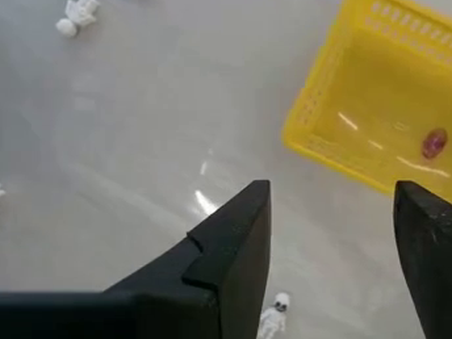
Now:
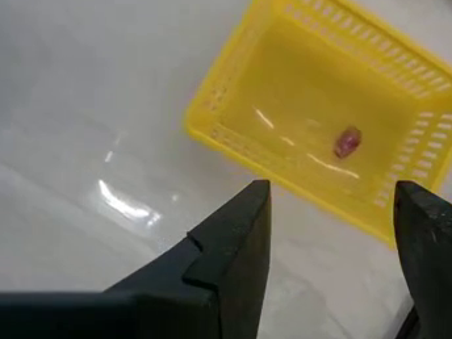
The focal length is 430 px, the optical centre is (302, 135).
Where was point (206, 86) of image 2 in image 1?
[300, 101]
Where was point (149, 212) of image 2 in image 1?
hidden
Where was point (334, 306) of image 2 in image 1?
hidden
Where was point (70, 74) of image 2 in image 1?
[181, 101]
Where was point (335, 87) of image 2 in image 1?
[418, 91]
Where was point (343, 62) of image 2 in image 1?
[424, 66]
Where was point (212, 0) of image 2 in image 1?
[297, 22]
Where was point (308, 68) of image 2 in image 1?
[390, 76]
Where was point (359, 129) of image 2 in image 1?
[445, 129]
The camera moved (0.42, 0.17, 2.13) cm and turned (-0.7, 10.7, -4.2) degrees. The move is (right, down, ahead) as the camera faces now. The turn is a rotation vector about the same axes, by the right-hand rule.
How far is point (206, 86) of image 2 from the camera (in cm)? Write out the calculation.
Match in image 1: (300, 101)
Lens distortion: small
Corrected for the turn = (300, 101) rotated by (0.7, -10.7, 4.2) degrees = (221, 92)
Disparity in x = 221 - 206 = 15 px
Pixels from centre = 221 - 302 = -81 px
Depth = (focal length · move right - pixels from centre · move ahead) / disparity = (430 · 0.42 - (-81) · 2.13) / 15 = (180.6 - (-172.53)) / 15 = 353.13 / 15 = 23.5 cm
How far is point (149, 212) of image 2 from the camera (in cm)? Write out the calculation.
Match in image 1: hidden, so can't triangulate
Depth ≈ 28.2 cm
